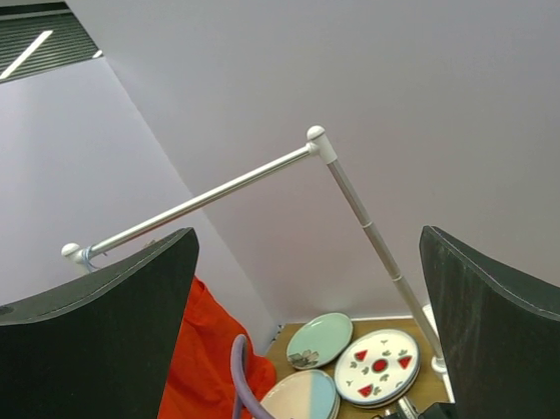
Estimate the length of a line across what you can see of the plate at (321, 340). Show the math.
Physical span ≈ 19.3 cm
Edge pixels: (290, 361), (350, 321)
Span in the image = √((350 - 290)² + (361 - 321)²) = 72 px
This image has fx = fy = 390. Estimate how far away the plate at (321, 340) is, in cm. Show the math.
Depth = focal length · physical span / span in the image = 390 · 19.3 / 72 = 104.5 cm
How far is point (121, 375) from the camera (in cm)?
9.4
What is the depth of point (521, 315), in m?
0.073
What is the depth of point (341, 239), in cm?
99.2
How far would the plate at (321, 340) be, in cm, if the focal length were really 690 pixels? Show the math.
Depth = focal length · physical span / span in the image = 690 · 19.3 / 72 = 185.0 cm
